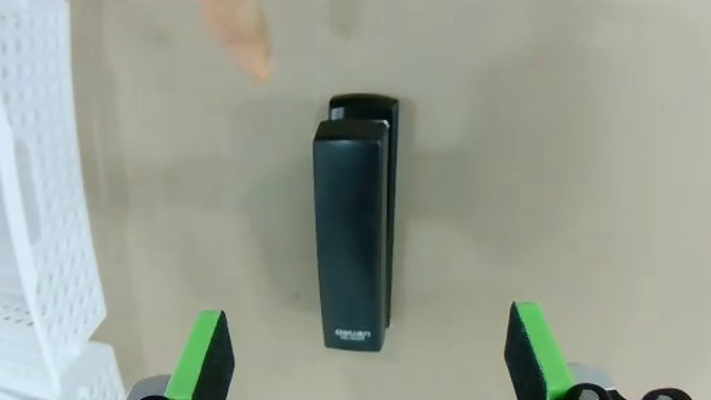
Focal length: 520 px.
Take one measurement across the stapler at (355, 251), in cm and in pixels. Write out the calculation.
Real size: about 12.0 cm
Opposite edges: (355, 95), (355, 350)
Size in the image = 350 - 95 = 255 px
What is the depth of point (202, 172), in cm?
26.2
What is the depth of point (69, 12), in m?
0.248
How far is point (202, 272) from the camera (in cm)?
27.7
